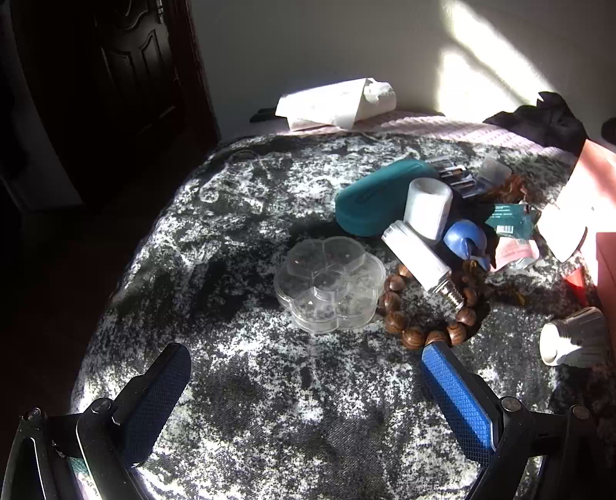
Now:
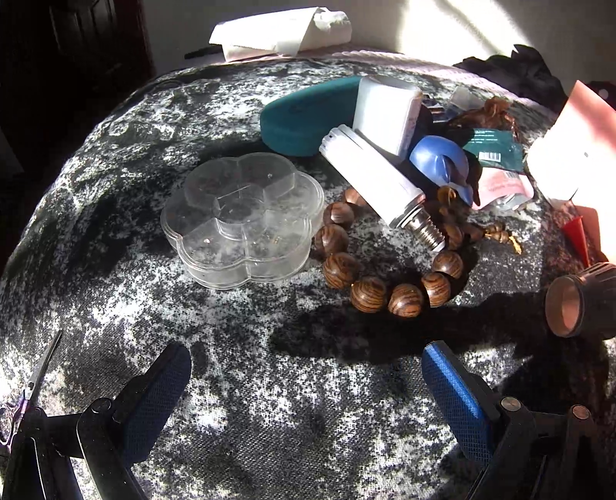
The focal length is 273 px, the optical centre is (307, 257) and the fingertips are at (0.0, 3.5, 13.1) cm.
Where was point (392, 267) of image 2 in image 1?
[429, 319]
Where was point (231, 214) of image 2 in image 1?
[324, 284]
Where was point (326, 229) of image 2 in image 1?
[387, 295]
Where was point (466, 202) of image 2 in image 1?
[484, 268]
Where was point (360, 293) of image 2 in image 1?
[407, 336]
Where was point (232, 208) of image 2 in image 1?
[324, 280]
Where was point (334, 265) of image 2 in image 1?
[392, 319]
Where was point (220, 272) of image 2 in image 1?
[319, 324]
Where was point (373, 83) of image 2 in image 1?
[418, 191]
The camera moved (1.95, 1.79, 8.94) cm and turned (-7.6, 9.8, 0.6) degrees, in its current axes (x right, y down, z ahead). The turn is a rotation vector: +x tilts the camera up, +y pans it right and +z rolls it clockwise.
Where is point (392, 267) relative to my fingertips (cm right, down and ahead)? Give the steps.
Same point in image 1: (429, 319)
Lens distortion: too large to triangulate
Depth by eye ≈ 16.0 cm
Right of the camera ≈ 5.2 cm
Down from the camera ≈ 0.6 cm
Offset = (right, down, depth) - fingertips = (5.2, 0.6, 16.0) - (0.0, 3.5, 13.1) = (5.2, -2.9, 2.9) cm
Between the fingers? no
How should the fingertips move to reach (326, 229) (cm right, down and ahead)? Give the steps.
Same point in image 1: (387, 295)
Lens distortion: too large to triangulate
Depth by eye ≈ 15.9 cm
Right of the camera = (x - centre x) × depth / focal length = (326 - 307) × 15.9 / 273 = 1.1 cm
Down from the camera = (y - centre y) × depth / focal length = (229 - 257) × 15.9 / 273 = -1.6 cm
Offset = (right, down, depth) - fingertips = (1.1, -1.6, 15.9) - (0.0, 3.5, 13.1) = (1.1, -5.1, 2.8) cm
Between the fingers? no
